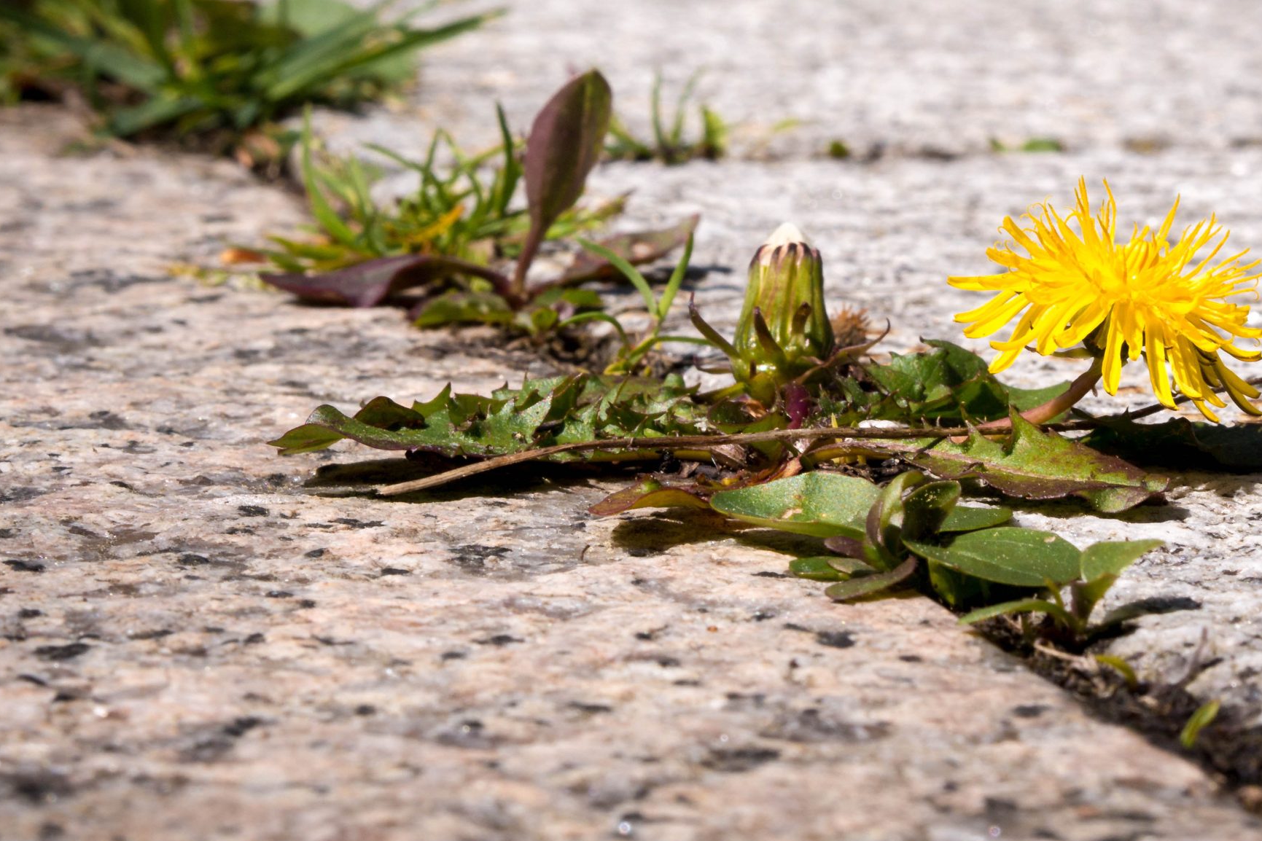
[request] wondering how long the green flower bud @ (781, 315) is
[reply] 0.021 meters
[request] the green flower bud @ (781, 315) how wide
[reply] 0.010 meters
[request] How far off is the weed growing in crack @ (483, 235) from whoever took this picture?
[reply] 0.354 meters
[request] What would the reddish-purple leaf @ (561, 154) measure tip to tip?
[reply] 0.031 meters
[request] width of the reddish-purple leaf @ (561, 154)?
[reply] 0.010 meters
